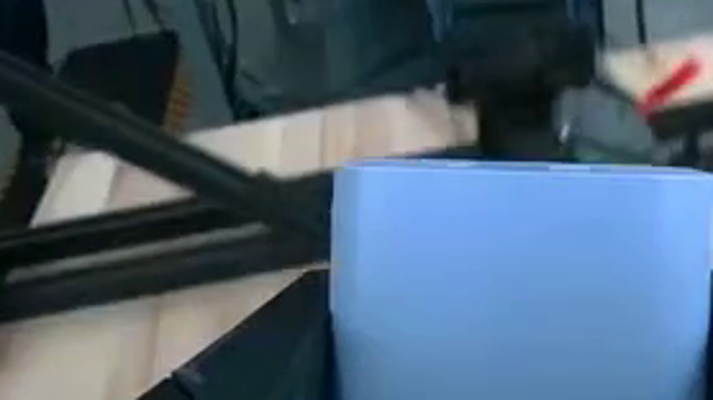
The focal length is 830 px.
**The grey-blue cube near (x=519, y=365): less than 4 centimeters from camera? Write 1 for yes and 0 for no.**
0

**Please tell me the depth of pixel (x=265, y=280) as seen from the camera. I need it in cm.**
53.0

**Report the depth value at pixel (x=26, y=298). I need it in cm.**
55.1

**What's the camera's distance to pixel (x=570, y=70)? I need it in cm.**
47.0

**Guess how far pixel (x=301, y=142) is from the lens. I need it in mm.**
642

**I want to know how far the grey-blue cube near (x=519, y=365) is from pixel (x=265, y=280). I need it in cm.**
44.9

